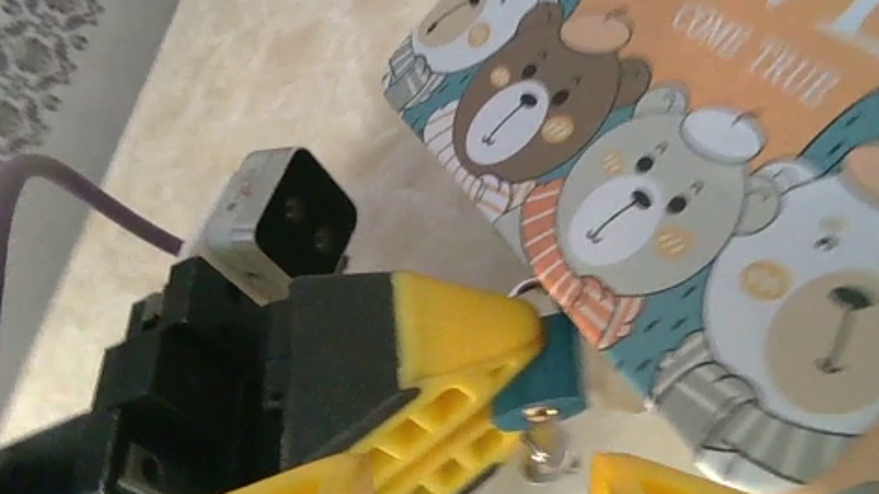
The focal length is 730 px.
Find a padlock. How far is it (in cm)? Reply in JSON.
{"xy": [545, 376], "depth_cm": 18.0}
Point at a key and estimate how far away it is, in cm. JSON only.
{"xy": [545, 454], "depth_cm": 24.3}
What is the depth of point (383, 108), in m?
0.38
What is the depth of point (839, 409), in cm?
12.5
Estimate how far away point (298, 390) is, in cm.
17.9
